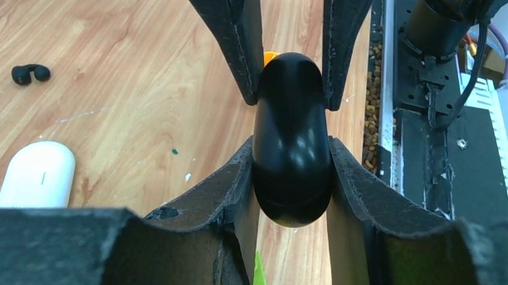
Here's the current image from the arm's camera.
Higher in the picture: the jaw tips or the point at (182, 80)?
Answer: The point at (182, 80)
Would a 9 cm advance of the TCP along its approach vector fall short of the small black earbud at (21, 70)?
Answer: Yes
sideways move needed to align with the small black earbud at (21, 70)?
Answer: Left by 9.1 in
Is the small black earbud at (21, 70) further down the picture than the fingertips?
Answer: No
